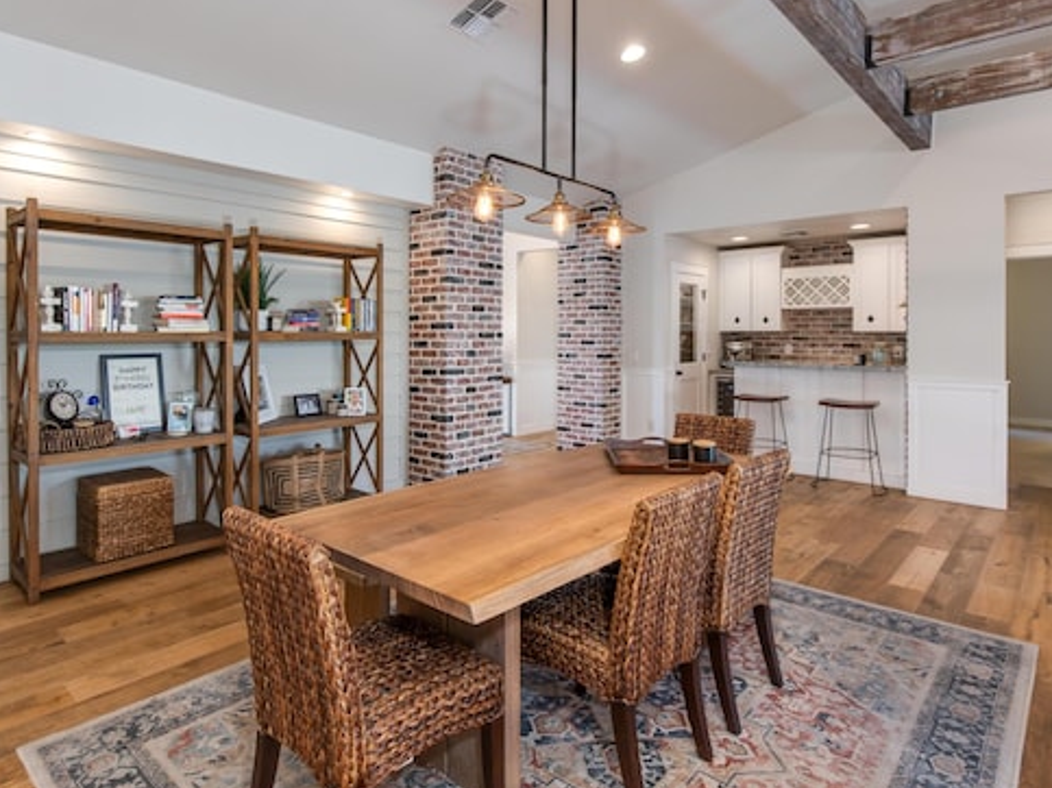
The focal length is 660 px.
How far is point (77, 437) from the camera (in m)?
3.24
